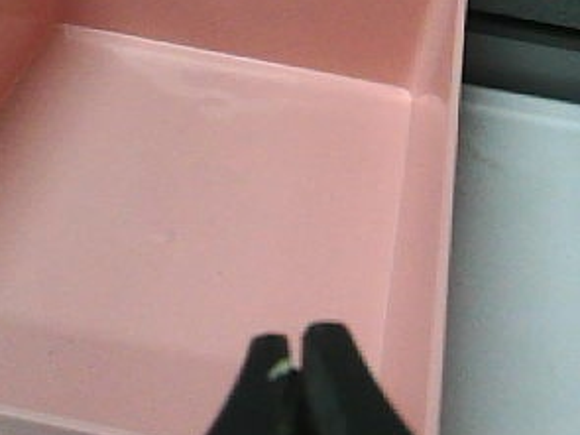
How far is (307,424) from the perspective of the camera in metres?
0.093

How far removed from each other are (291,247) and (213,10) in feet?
0.523

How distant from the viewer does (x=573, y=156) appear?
0.547 meters

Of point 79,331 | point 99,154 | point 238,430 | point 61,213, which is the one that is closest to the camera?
point 238,430

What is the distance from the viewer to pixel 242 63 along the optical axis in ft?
1.851

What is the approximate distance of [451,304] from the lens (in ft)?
1.521

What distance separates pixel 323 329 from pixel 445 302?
231mm

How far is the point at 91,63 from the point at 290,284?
0.187 meters

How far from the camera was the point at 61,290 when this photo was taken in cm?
43.7

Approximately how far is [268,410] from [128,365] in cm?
33.2

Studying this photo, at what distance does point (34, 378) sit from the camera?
0.406m

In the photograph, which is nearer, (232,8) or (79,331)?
(79,331)

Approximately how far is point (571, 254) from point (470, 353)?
0.292ft

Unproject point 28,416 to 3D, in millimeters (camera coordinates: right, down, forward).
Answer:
(-76, 57, 288)

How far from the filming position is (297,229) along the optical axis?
18.90 inches

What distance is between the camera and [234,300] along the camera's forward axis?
446mm

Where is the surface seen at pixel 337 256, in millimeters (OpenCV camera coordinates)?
(23, 19, 471)

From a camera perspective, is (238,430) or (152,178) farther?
(152,178)

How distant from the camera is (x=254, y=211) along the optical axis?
19.08 inches

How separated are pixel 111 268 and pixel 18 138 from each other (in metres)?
0.099

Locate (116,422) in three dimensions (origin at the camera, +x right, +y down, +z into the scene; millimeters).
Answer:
(-69, 81, 398)

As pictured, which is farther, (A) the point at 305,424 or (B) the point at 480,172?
(B) the point at 480,172

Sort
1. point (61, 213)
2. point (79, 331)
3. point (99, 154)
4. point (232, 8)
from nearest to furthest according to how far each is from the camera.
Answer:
point (79, 331), point (61, 213), point (99, 154), point (232, 8)
